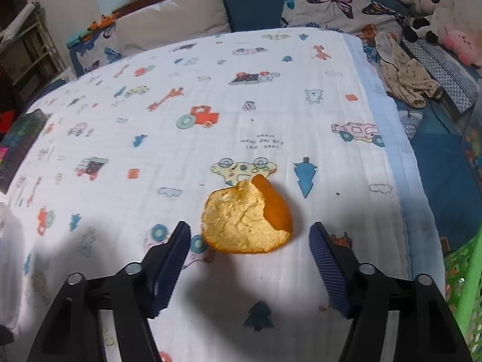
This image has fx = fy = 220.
sensor-to-orange peel distance ... 12.0 cm
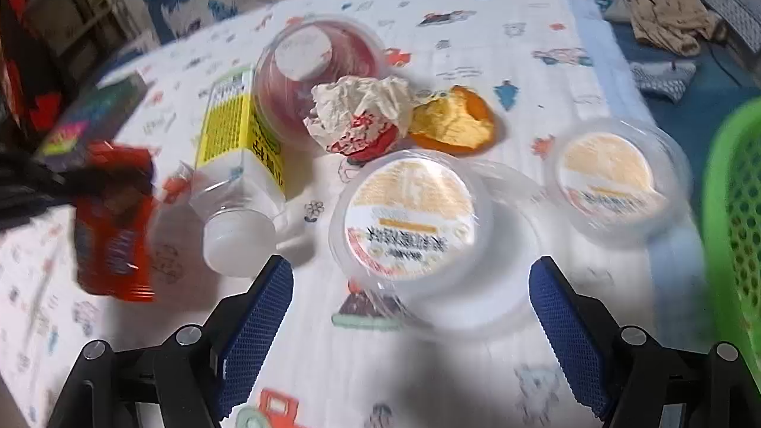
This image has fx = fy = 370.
sensor-to-orange peel distance ... 21.3 cm
